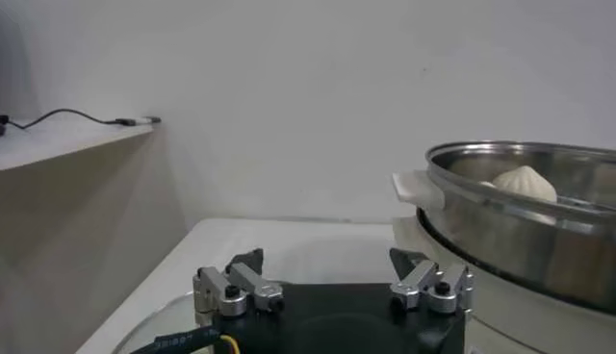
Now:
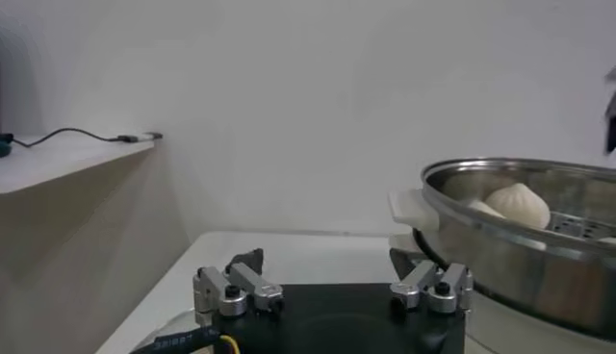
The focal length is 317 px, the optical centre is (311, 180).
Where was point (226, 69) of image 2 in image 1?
[226, 51]
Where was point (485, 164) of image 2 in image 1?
[491, 147]
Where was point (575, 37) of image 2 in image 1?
[584, 19]
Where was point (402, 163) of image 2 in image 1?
[405, 148]
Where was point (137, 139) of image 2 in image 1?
[135, 123]
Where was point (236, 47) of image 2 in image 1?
[236, 28]
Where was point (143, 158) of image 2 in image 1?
[141, 142]
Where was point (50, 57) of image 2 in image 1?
[45, 37]
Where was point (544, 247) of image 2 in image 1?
[554, 222]
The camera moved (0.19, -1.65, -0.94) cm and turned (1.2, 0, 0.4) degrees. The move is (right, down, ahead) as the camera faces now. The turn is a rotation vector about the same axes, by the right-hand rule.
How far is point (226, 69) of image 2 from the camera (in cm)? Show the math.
Match in image 1: (226, 51)
Lens distortion: small
Corrected for the turn = (226, 51) rotated by (-1.2, 0, -0.4) degrees = (226, 59)
Disparity in y = 59 − 69 = -10 px
Pixels from centre = 59 − 180 = -121 px
Depth = (focal length × move down − pixels from centre × move ahead) ÷ disparity = (317 × (-1.65) − (-121) × (-0.94)) ÷ (-10) = (-523.05 − 113.74) ÷ (-10) = -636.79 ÷ (-10) = 63.7 cm
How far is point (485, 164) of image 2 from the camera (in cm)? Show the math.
Match in image 1: (491, 147)
Lens distortion: small
Corrected for the turn = (491, 147) rotated by (-1.2, 0, -0.4) degrees = (490, 152)
Disparity in y = 152 − 164 = -12 px
Pixels from centre = 152 − 180 = -28 px
Depth = (focal length × move down − pixels from centre × move ahead) ÷ disparity = (317 × (-1.65) − (-28) × (-0.94)) ÷ (-12) = (-523.05 − 26.32) ÷ (-12) = -549.37 ÷ (-12) = 45.8 cm
